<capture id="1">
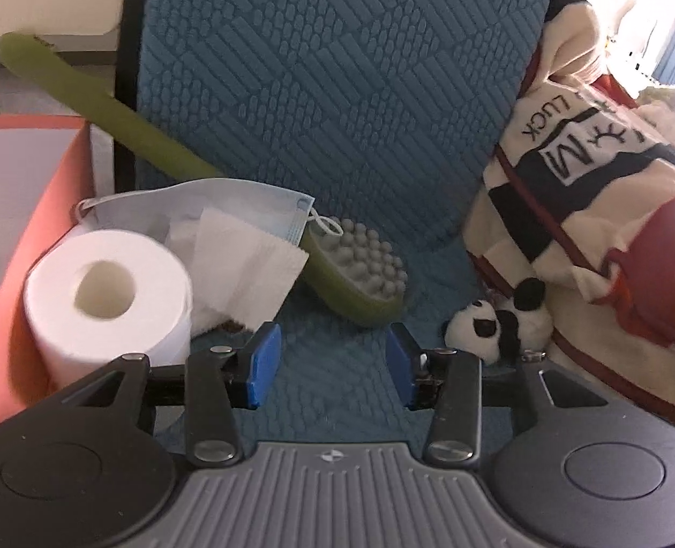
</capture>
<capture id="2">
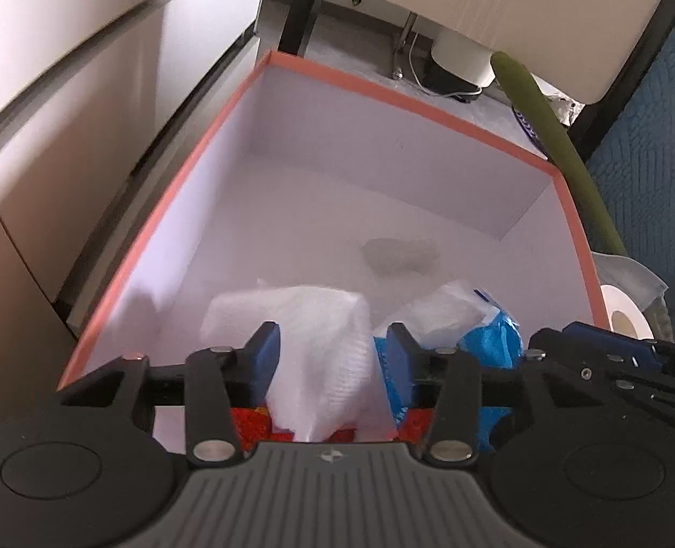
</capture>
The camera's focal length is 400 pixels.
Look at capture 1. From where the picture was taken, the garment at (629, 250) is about 255 millimetres away.
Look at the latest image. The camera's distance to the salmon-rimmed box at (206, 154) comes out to 241 millimetres.
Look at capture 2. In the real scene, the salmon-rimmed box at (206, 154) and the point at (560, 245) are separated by 303 millimetres, point to point.
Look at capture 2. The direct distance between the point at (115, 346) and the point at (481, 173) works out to 344 millimetres.
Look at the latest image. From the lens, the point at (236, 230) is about 338 millimetres away.
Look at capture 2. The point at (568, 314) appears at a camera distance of 296 millimetres.
